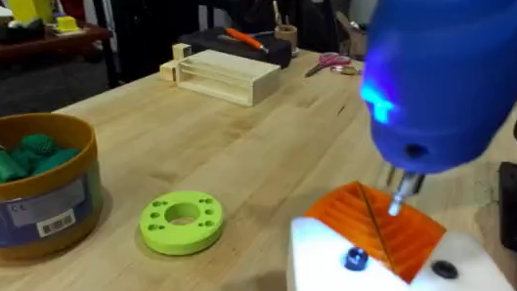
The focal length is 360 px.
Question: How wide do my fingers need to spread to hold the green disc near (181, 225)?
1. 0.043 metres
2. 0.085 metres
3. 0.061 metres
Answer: 2.

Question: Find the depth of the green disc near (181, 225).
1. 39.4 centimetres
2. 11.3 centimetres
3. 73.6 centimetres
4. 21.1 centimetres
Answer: 1.

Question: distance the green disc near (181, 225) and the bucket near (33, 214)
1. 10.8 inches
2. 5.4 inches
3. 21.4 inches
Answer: 2.

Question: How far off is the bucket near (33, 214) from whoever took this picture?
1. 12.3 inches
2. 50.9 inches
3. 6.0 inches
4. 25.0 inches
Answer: 1.

